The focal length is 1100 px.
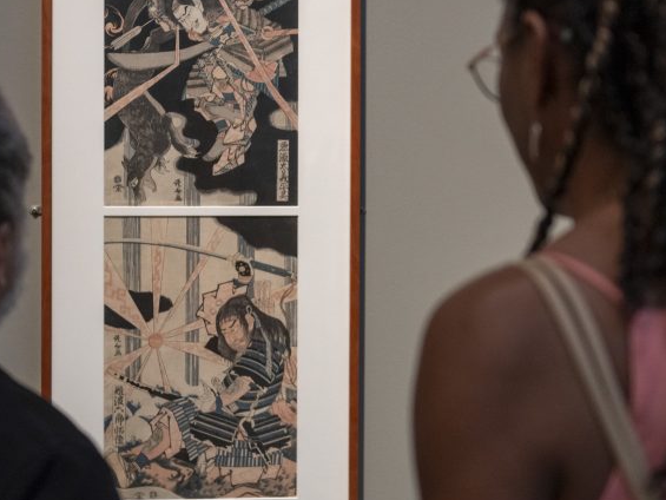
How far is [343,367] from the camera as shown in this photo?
1927 millimetres

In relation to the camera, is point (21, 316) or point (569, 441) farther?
point (21, 316)

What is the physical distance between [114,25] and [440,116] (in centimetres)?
60

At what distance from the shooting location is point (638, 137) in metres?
0.70

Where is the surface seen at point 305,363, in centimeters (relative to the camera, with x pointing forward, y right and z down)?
(191, -5, 20)

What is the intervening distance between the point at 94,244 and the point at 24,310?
0.56 ft

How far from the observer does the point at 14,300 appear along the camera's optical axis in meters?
0.96

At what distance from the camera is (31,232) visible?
1.86 metres

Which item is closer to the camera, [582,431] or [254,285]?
[582,431]

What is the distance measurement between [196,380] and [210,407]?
0.05 m

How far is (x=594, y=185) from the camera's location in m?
0.72

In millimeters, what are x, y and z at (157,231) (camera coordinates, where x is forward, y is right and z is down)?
(1866, -302, -31)

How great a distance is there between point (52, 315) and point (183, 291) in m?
0.23

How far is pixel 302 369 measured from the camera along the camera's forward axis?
1.91m

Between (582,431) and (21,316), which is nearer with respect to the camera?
(582,431)

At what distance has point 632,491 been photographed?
0.65m

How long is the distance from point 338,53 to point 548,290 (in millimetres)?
1295

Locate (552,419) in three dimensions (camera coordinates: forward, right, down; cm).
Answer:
(65, 13, 10)

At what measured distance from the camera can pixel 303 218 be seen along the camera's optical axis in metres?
1.90

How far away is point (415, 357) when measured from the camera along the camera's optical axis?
197cm

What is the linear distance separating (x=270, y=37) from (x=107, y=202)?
1.31 feet
